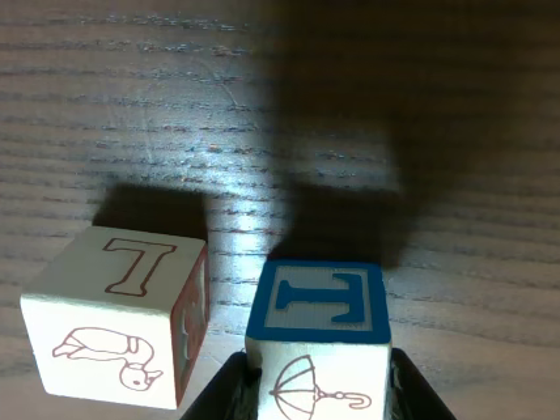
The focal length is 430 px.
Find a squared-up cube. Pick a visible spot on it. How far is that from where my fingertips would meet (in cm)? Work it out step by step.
Where the fingertips would meet: pixel (310, 389), depth: about 9.5 cm
Squared-up cube: pixel (115, 306), depth: about 8.5 cm
Ahead = object depth - fingertip depth = 8.5 - 9.5 = -1.0 cm
Right of the fingertips: about -3.9 cm
Down from the fingertips: about -2.0 cm
Straight-line distance = sqrt(ahead^2 + right^2 + down^2) = sqrt((-1.0)^2 + (-3.9)^2 + (-2.0)^2) = 4.5 cm
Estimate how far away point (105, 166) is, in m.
0.100
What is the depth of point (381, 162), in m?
0.096
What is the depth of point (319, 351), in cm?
8.4
